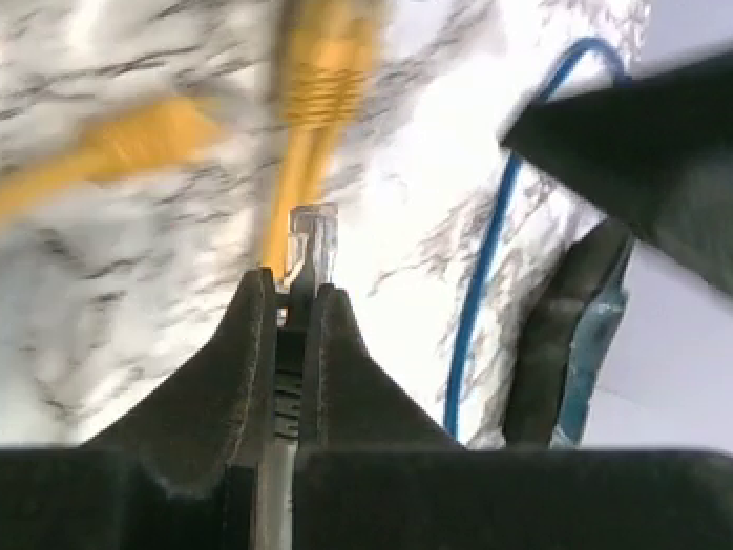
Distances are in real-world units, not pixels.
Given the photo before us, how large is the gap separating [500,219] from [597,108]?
22.1 cm

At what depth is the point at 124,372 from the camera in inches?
7.03

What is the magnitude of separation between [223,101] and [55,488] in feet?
0.50

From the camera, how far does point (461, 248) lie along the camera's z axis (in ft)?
1.20

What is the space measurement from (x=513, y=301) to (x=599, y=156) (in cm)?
31.4

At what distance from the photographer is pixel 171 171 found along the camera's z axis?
0.556 feet

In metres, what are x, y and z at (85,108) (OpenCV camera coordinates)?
(-0.050, -0.030, 0.142)

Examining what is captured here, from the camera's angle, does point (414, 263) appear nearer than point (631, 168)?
No

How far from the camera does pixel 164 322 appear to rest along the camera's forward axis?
0.18 meters

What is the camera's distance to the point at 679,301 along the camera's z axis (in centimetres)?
70.7

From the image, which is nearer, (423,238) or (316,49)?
(316,49)

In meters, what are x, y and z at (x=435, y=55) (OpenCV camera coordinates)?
(0.023, -0.074, 0.274)

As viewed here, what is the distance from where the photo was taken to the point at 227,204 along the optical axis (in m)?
0.19

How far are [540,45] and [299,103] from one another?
0.23 m

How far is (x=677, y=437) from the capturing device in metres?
0.74

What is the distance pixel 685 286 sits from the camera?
701 mm

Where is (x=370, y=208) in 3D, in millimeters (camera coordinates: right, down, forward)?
(1, -22, 267)

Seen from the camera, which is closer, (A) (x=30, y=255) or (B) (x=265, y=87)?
(A) (x=30, y=255)

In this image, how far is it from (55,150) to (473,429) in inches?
15.53

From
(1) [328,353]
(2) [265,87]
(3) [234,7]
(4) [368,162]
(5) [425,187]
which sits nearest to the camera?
(1) [328,353]

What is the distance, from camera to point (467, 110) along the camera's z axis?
318mm

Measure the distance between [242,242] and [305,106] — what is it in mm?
39

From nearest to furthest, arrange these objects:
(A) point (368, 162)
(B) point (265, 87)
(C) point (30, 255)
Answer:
(C) point (30, 255) < (B) point (265, 87) < (A) point (368, 162)
